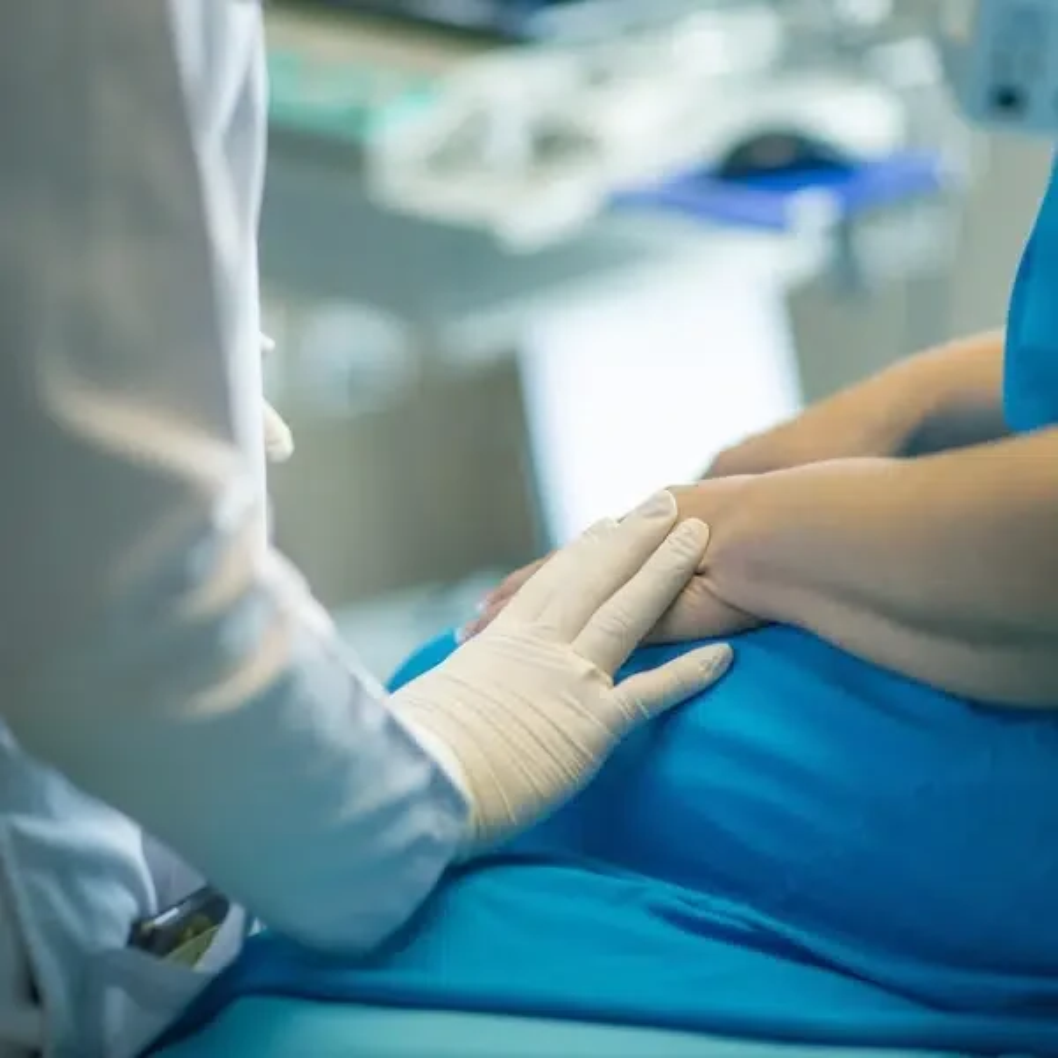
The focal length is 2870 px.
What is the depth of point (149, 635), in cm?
109.7
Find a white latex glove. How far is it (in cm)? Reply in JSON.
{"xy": [561, 672], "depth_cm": 127.8}
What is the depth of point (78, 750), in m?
1.111
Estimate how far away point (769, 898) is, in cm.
126.5
